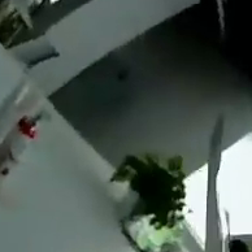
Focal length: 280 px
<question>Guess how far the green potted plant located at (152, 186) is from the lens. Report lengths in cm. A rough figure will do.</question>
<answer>123 cm</answer>
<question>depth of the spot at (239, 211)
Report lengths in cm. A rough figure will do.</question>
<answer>236 cm</answer>
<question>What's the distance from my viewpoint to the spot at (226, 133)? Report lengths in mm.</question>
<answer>2812 mm</answer>
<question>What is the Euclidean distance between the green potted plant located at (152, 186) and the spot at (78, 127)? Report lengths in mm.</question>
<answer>2425 mm</answer>
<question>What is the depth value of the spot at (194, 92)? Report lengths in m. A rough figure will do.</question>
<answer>3.21 m</answer>
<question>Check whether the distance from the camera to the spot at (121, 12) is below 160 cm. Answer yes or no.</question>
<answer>No</answer>
